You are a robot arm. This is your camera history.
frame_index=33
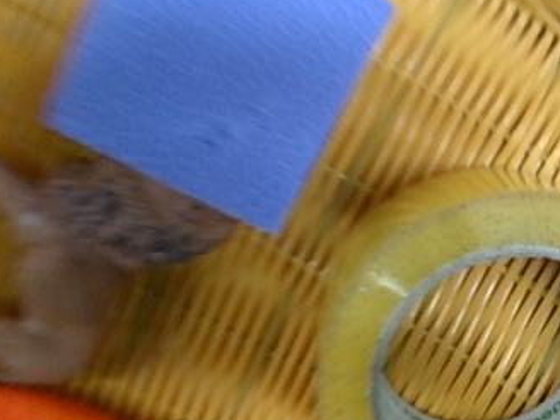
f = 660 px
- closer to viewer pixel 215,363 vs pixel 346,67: Pixel 346,67
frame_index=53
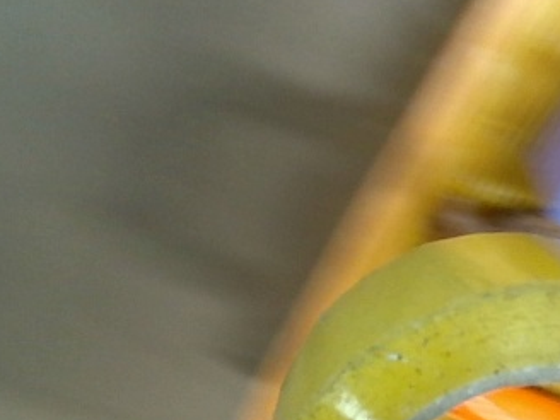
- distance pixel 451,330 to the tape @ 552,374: 1.8cm
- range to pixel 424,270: 12.4cm
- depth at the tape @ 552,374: 10.4cm
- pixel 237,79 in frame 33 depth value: 14.8cm
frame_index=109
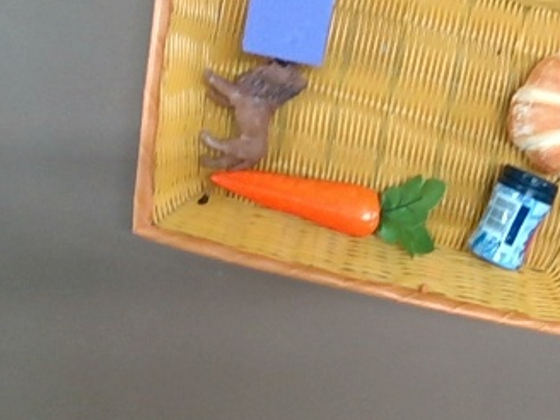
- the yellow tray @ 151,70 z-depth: 49.9cm
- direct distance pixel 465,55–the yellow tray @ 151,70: 24.8cm
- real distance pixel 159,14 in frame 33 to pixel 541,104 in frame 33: 12.6cm
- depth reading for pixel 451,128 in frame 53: 25.1cm
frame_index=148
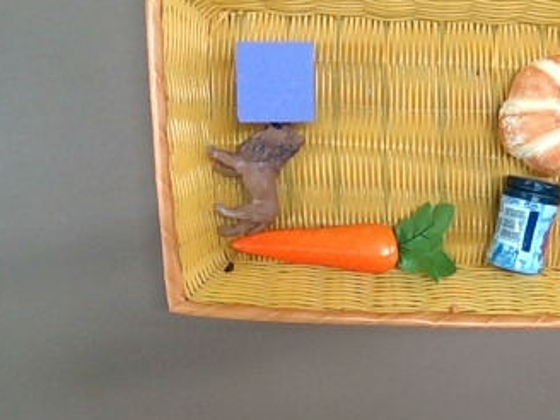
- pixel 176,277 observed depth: 54.5cm
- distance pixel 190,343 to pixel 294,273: 12.6cm
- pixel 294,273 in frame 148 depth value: 57.7cm
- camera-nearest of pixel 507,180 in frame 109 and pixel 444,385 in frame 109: Pixel 507,180 in frame 109
